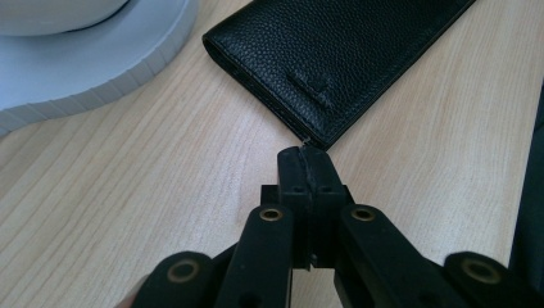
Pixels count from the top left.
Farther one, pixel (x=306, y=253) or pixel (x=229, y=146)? Pixel (x=229, y=146)
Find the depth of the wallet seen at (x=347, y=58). Roughly 15.5 centimetres
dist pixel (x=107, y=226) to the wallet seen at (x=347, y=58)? Roughly 15.2 centimetres
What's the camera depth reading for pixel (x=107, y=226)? Roughly 13.3 centimetres
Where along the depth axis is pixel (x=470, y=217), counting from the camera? Roughly 14.4 centimetres
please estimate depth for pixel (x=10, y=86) Roughly 14.1 centimetres
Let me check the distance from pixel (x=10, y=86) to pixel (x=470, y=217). Roughly 24.5 centimetres
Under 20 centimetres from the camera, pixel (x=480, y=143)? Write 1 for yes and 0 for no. 1
